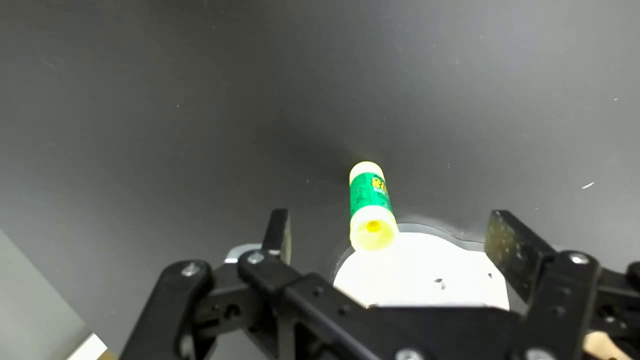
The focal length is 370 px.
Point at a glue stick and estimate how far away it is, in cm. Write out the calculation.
Location: (374, 226)
Edges: (350, 206), (390, 206)
Apparent size = 390 - 350 = 40 px
Real size ≈ 2.8 cm
Depth = focal length · real size / apparent size = 370 · 2.8 / 40 = 25.9 cm
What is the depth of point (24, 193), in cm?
37.0
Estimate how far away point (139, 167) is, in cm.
35.1
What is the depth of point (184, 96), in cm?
32.4
